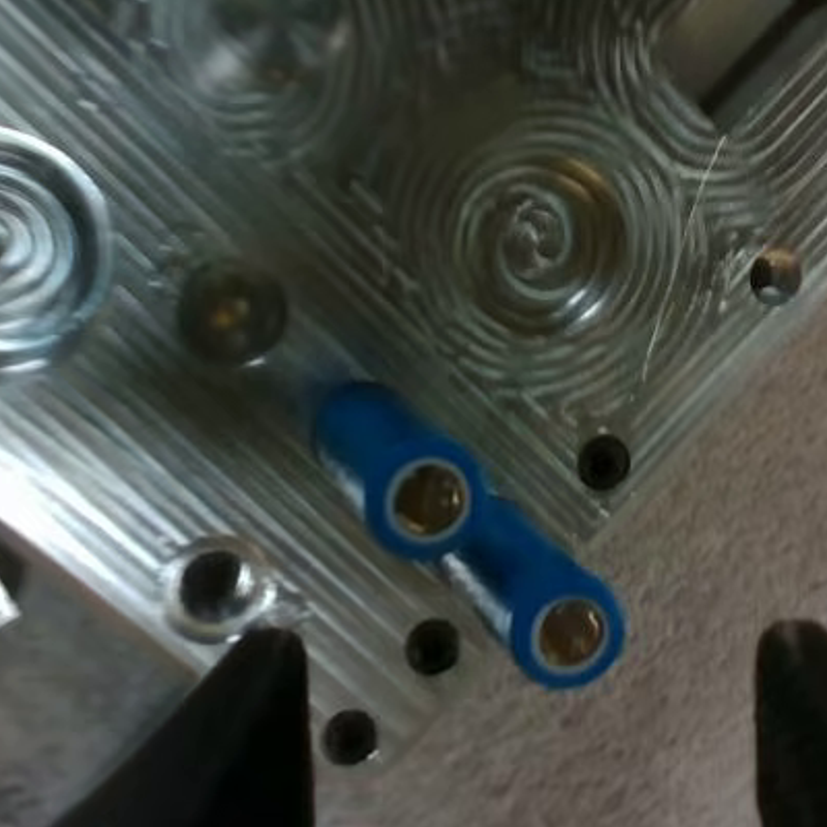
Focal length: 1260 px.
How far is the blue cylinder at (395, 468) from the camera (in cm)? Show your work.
True span: about 1.6 cm
Edges: (360, 515), (428, 427)
Span in the image = sqrt((428 - 360)^2 + (515 - 427)^2) = 111 px
Depth = focal length * true span / span in the image = 1260 * 1.6 / 111 = 18.2 cm
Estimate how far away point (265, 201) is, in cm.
20.6
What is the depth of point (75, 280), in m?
0.202
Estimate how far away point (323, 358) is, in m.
0.214
